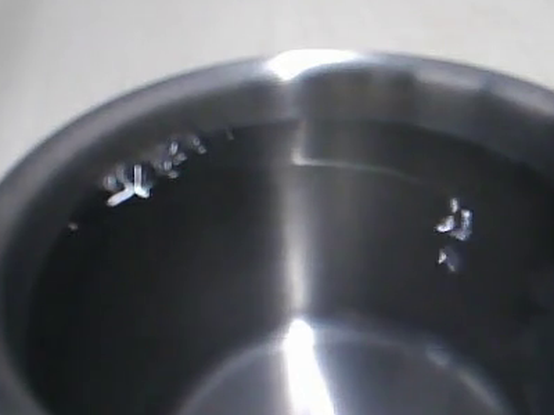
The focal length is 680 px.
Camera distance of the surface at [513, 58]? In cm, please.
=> Around 27.1 cm.
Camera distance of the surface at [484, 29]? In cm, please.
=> Around 29.1 cm.
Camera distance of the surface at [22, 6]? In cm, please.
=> Around 30.7 cm.
